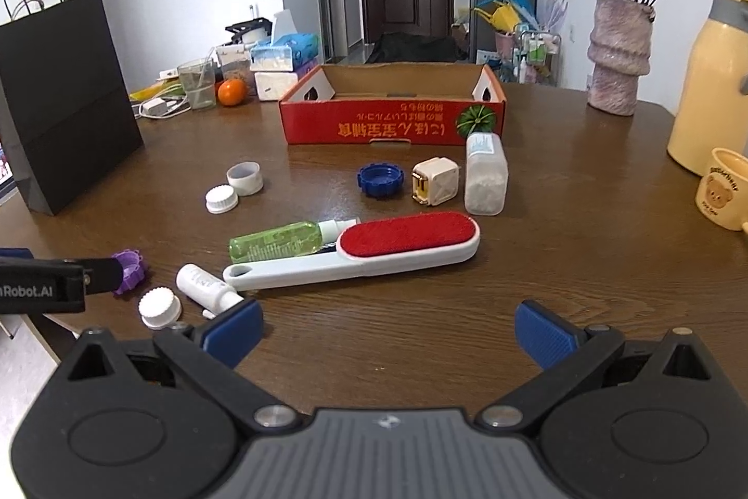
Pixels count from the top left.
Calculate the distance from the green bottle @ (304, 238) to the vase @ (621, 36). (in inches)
26.4 inches

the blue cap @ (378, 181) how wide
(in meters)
0.053 meters

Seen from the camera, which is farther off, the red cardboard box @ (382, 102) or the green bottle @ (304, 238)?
the red cardboard box

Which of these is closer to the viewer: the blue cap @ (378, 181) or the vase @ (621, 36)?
the blue cap

